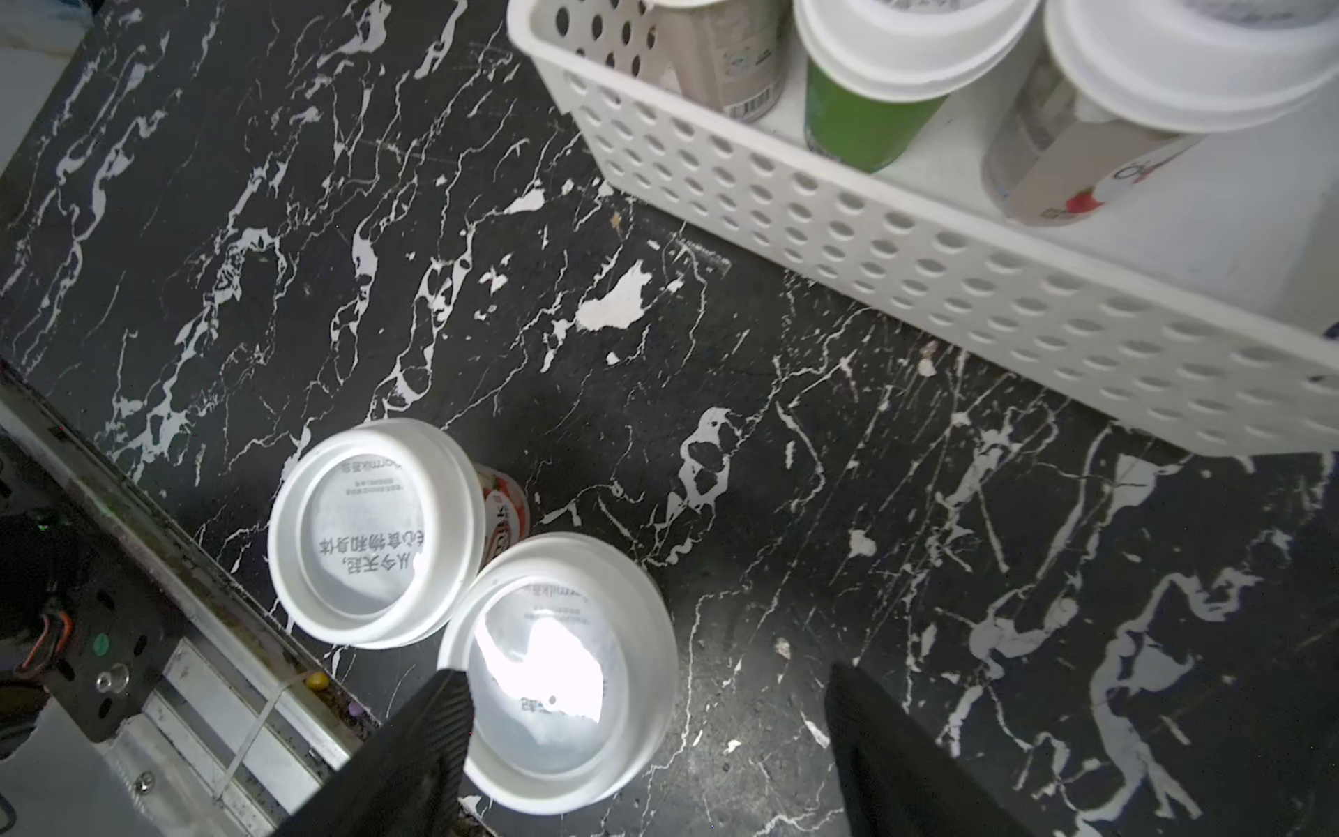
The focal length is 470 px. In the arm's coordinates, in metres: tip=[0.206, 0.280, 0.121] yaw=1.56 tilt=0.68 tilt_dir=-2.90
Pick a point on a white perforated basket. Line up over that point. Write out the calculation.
White perforated basket: at (870, 240)
Spot straight below the gripper: (681, 640)
Offset right in the image ≈ 0.061 m
Offset up in the image ≈ 0.116 m
Image right, in the arm's axes = (cos(yaw), sin(yaw)) = (cos(1.56), sin(1.56)) = (0.011, 1.000)
Image up, in the arm's axes = (-sin(yaw), cos(yaw)) = (-1.000, 0.011)
Move = offset right × image right + offset up × image up = 0.061 × (0.011, 1.000) + 0.116 × (-1.000, 0.011) = (-0.115, 0.062) m
Target = tip + move = (0.206, 0.280) + (-0.115, 0.062) = (0.091, 0.342) m
Distance to move = √((-0.115)² + 0.062²) = 0.131 m
Lined up before the move (within 0.02 m)? 0.131 ≥ 0.02, so no
